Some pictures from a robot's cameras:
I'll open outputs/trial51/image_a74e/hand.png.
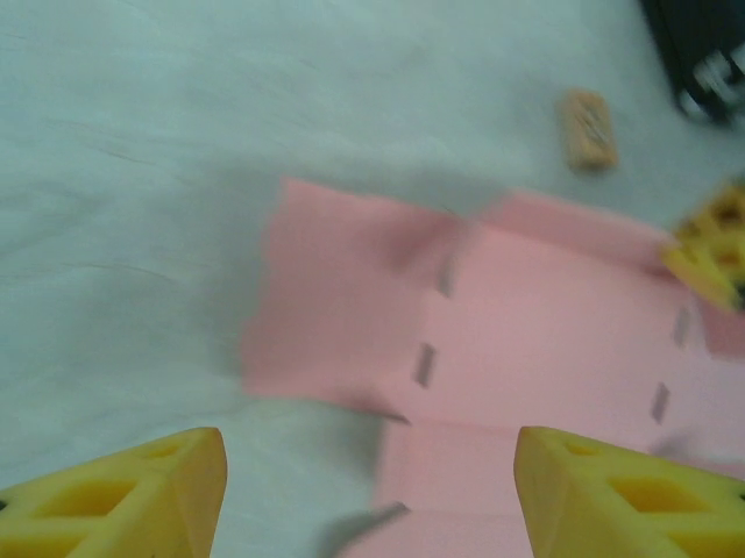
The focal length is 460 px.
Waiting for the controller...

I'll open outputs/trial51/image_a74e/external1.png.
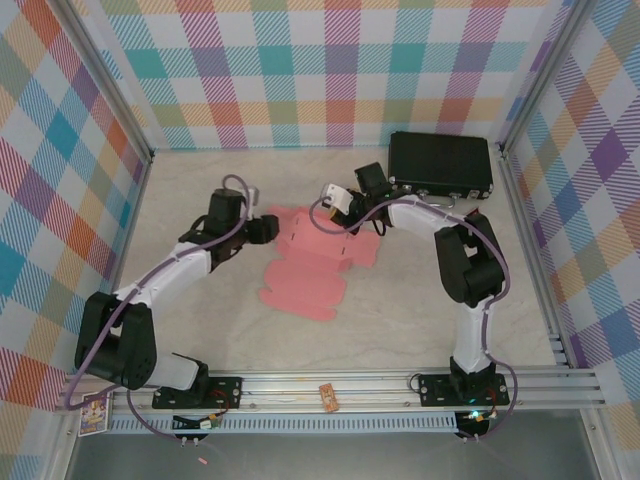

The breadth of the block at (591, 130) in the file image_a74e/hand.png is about 3.6 cm.
